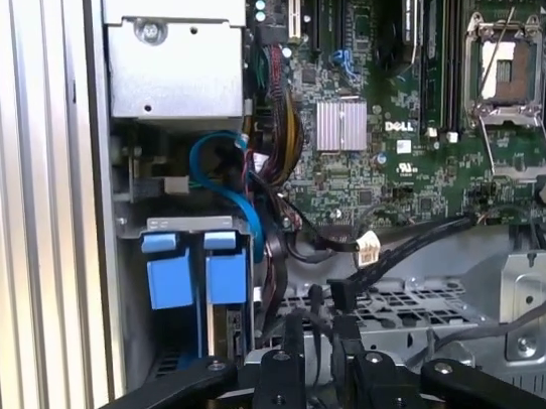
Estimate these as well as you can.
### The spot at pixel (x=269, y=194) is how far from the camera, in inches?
10.7 in

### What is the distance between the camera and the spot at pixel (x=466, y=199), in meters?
0.368 m

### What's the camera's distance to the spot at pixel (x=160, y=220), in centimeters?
20.9 cm

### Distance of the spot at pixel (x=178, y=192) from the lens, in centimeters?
26.3 cm

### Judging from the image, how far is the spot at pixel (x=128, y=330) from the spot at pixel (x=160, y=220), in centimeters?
7.2 cm

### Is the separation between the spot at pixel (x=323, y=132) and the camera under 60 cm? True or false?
true

